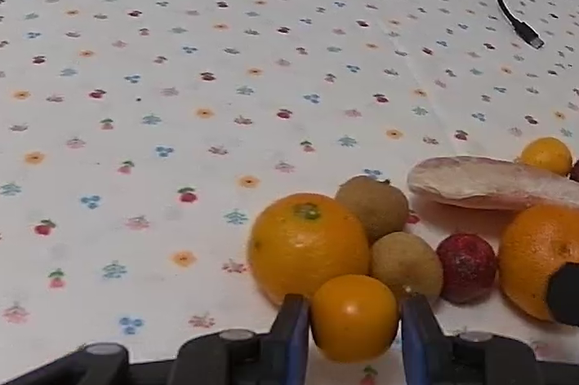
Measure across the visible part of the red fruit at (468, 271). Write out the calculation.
Actual size ≈ 2.6 cm
Edges: (464, 233), (473, 303)
Size in the image = √((473 − 464)² + (303 − 233)²) = 71 px
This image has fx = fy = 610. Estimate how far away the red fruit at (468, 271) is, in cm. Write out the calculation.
Distance = focal length × actual size ÷ size in the image = 610 × 2.6 ÷ 71 = 22.3 cm
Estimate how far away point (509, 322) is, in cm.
21.5
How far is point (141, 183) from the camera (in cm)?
22.8
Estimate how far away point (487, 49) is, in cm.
40.1
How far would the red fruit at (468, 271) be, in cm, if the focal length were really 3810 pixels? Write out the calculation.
Distance = focal length × actual size ÷ size in the image = 3810 × 2.6 ÷ 71 = 139.5 cm
